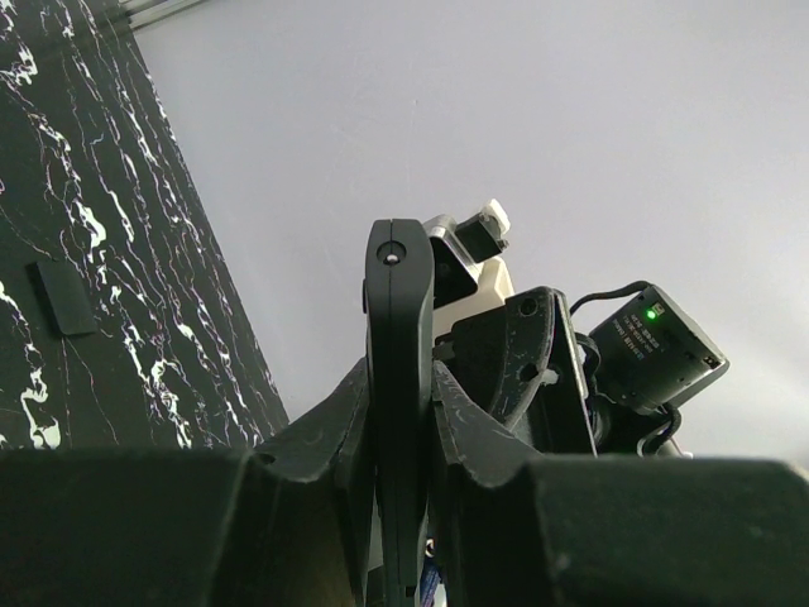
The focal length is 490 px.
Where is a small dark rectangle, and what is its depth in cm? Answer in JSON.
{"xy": [68, 300], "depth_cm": 36.4}
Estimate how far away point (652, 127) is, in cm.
71.8
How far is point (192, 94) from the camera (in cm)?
73.1
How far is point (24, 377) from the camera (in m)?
0.31
